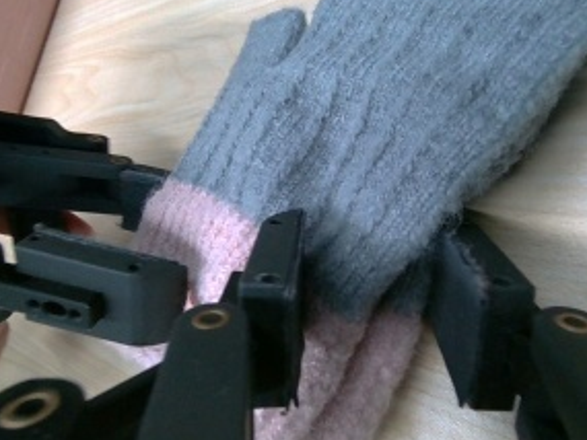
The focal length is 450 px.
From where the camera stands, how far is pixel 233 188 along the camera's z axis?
0.421 ft

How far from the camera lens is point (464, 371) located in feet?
0.23

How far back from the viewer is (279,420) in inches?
4.24

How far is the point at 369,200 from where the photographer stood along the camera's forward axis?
10.5 centimetres

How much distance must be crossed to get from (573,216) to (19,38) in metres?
0.41

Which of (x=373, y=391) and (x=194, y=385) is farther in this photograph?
(x=373, y=391)

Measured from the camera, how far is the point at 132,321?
114 millimetres

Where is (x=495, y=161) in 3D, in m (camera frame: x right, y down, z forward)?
(0.045, -0.013, 0.097)

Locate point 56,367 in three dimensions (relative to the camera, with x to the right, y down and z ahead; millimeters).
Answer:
(-118, 73, 230)

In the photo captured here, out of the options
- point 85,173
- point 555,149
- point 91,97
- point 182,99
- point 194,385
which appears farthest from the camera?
point 91,97

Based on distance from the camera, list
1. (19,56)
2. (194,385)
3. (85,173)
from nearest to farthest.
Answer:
1. (194,385)
2. (85,173)
3. (19,56)

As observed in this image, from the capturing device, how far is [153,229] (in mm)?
141

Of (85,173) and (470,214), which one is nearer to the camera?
(470,214)

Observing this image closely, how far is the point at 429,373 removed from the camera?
0.11 m

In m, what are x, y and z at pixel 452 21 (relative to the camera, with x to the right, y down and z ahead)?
(0.039, -0.049, 0.107)

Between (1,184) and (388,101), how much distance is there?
0.14 m

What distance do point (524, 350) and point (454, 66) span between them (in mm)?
68

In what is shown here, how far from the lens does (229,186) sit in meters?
0.13

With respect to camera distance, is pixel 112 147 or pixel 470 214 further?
pixel 112 147

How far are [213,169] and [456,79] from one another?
0.07m

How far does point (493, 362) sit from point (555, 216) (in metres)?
0.04

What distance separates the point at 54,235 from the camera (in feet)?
0.39

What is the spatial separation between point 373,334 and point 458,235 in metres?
0.04
